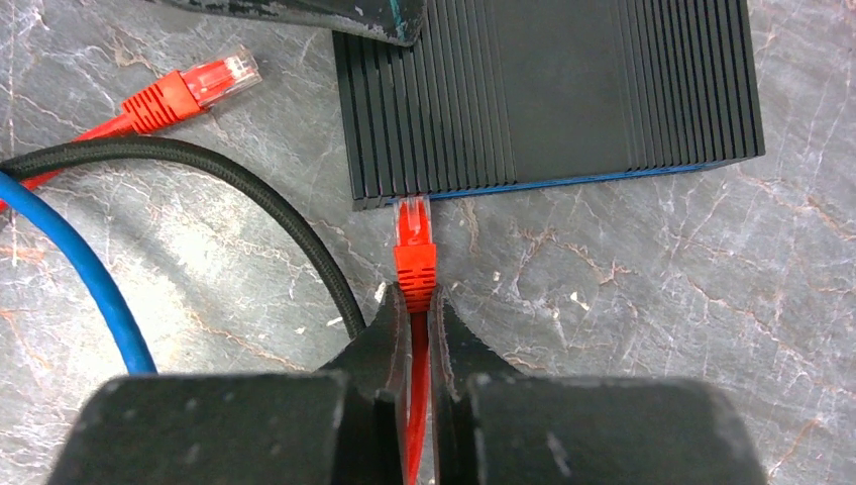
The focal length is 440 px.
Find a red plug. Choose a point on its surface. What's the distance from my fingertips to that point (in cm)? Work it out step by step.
Where the fingertips would meet: at (422, 294), depth ≈ 14.9 cm
Red plug: at (186, 91), depth ≈ 13.6 cm
Forward = object depth - fingertip depth = 13.6 - 14.9 = -1.3 cm
Right of the fingertips ≈ -7.4 cm
Down from the fingertips ≈ -6.5 cm
Distance = √(forward² + right² + down²) = √((-1.3)² + (-7.4)² + (-6.5)²) = 9.9 cm
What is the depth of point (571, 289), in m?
0.165
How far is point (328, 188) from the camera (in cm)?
15.2
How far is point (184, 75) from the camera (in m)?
0.137
